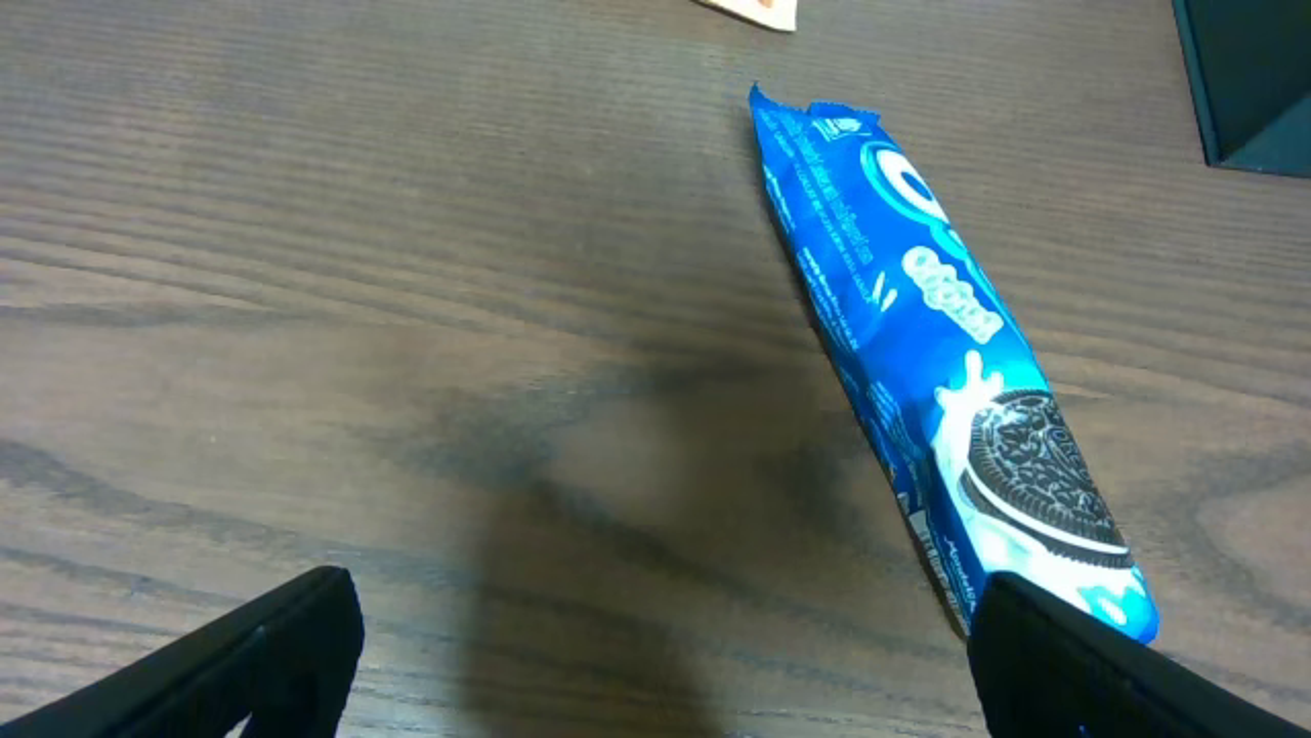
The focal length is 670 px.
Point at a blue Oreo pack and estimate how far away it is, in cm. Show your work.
Position in the image: (935, 365)
Endpoints: (856, 411), (1018, 332)
Size in the image = sqrt((1018 - 856)^2 + (411 - 332)^2) = 180 px
Actual size ≈ 4.8 cm
Depth = focal length * actual size / size in the image = 670 * 4.8 / 180 = 17.9 cm
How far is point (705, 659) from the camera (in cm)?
17.8
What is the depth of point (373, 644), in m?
0.176
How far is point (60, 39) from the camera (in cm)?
24.5
